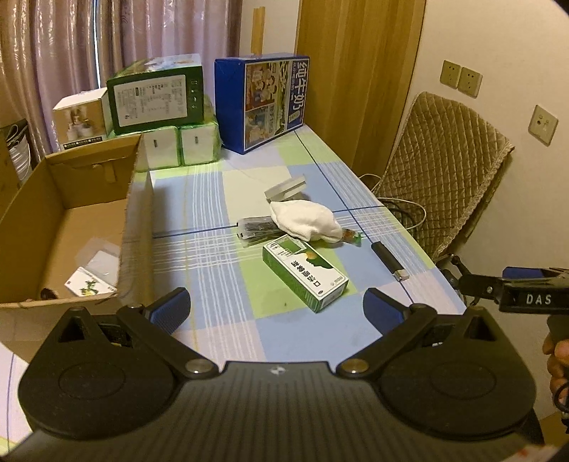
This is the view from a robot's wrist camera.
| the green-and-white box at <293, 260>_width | 6.0 cm. |
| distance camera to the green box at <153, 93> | 44.4 cm. |
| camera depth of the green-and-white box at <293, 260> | 35.3 cm. |
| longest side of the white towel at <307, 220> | 9.9 cm. |
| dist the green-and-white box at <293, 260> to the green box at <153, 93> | 42.2 cm. |
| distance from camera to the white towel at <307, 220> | 38.7 cm. |
